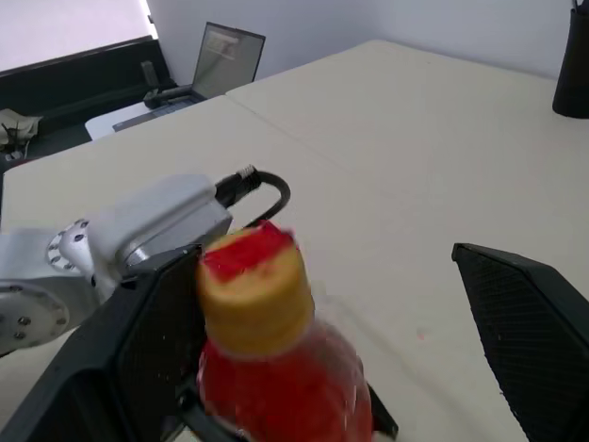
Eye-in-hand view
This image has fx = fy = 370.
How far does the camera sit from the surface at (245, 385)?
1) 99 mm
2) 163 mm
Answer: 1) 99 mm
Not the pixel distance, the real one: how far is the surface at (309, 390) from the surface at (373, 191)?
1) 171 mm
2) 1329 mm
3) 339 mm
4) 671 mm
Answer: 3) 339 mm
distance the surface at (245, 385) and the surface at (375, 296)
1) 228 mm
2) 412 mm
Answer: 1) 228 mm
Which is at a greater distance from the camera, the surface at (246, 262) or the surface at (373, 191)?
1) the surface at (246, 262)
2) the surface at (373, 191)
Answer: 2) the surface at (373, 191)
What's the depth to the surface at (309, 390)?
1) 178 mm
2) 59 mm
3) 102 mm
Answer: 3) 102 mm
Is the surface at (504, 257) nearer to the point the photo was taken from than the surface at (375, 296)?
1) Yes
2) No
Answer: 1) Yes
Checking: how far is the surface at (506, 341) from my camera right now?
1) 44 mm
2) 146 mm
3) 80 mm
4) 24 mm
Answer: 3) 80 mm
